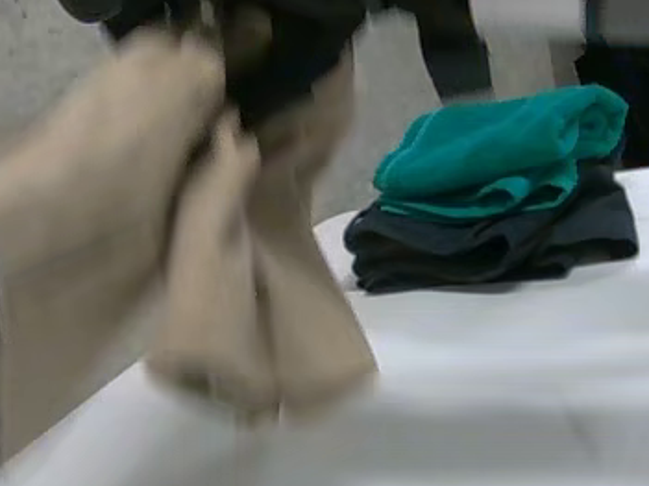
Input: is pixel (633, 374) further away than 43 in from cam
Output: No
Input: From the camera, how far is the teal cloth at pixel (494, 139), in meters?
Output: Around 0.602 m
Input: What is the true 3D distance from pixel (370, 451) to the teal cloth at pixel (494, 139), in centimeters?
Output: Around 27.8 cm
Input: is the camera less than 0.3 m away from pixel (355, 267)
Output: No
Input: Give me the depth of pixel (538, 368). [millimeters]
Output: Around 487 mm
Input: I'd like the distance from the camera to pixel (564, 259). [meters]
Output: Around 0.590 m
